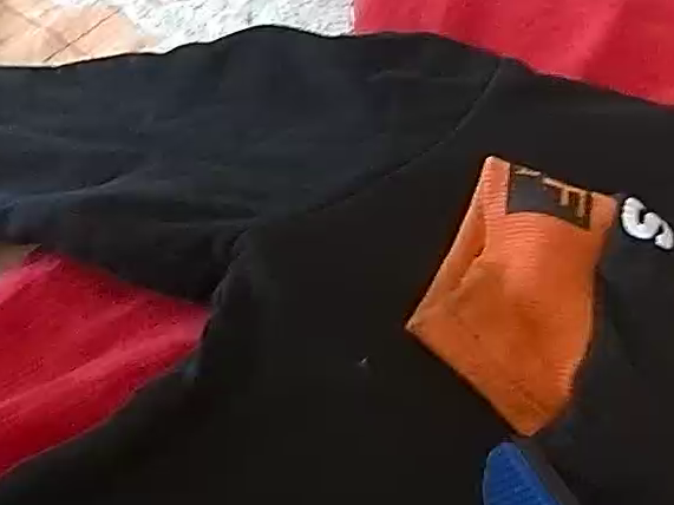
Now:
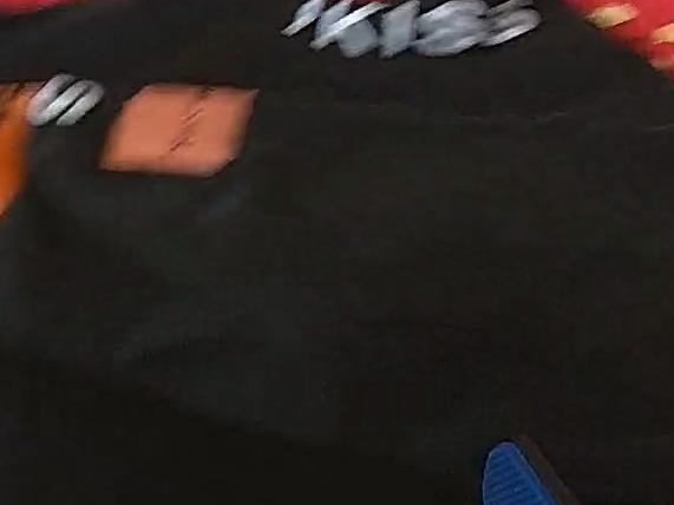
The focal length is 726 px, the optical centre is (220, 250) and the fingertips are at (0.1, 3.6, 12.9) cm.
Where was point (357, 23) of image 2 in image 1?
out of view
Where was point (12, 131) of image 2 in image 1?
[601, 239]
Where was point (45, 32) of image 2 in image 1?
[559, 114]
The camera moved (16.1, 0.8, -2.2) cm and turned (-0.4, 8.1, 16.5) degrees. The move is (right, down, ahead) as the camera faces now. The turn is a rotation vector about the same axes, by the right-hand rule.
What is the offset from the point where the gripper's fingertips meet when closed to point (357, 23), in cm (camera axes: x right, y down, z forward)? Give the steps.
Match in image 1: out of view, so can't triangulate
Depth ≈ 27.0 cm
Right of the camera ≈ 5.3 cm
Down from the camera ≈ -8.9 cm
From the fingertips = (right, down, depth) − fingertips = (5.3, -8.9, 27.0) − (0.1, 3.6, 12.9) = (5.2, -12.5, 14.1) cm
If I closed now, would that point be between the fingertips? no
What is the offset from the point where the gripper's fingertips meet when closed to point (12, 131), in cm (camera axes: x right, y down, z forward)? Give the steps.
Match in image 1: (601, 239)
Lens distortion: too large to triangulate
Depth ≈ 25.4 cm
Right of the camera ≈ -7.6 cm
Down from the camera ≈ -4.3 cm
From the fingertips = (right, down, depth) − fingertips = (-7.6, -4.3, 25.4) − (0.1, 3.6, 12.9) = (-7.7, -7.9, 12.5) cm
If I closed now, would that point be between the fingertips? no
